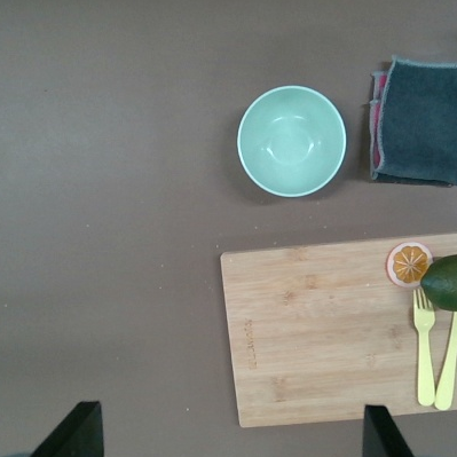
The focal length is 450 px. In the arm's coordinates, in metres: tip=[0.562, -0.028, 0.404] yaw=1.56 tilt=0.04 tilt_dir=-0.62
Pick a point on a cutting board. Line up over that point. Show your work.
Cutting board: pixel (323, 332)
Where the gripper would land: (261, 254)
Offset right in the picture ~ 0.078 m
Offset up in the picture ~ -0.101 m
Picture right, in the arm's axes = (cos(yaw), sin(yaw)) = (cos(1.56), sin(1.56)) = (0.011, 1.000)
Picture up, in the arm's axes = (-sin(yaw), cos(yaw)) = (-1.000, 0.011)
Move = offset right * picture right + offset up * picture up = 0.078 * (0.011, 1.000) + (-0.101) * (-1.000, 0.011) = (0.102, 0.077) m
Goal = tip + move = (0.562, -0.028) + (0.102, 0.077) = (0.664, 0.049) m
Distance to move = sqrt(0.102**2 + 0.077**2) = 0.128 m
Lined up already (within 0.02 m)? 0.128 >= 0.02, so no
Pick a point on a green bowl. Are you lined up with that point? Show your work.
Green bowl: pixel (292, 128)
Where the gripper would land: (261, 254)
Offset right in the picture ~ 0.037 m
Offset up in the picture ~ 0.152 m
Picture right, in the arm's axes = (cos(yaw), sin(yaw)) = (cos(1.56), sin(1.56)) = (0.011, 1.000)
Picture up, in the arm's axes = (-sin(yaw), cos(yaw)) = (-1.000, 0.011)
Move = offset right * picture right + offset up * picture up = 0.037 * (0.011, 1.000) + 0.152 * (-1.000, 0.011) = (-0.152, 0.039) m
Goal = tip + move = (0.562, -0.028) + (-0.152, 0.039) = (0.410, 0.011) m
Distance to move = sqrt((-0.152)**2 + 0.039**2) = 0.157 m
Lined up (within 0.02 m)? 0.157 >= 0.02, so no
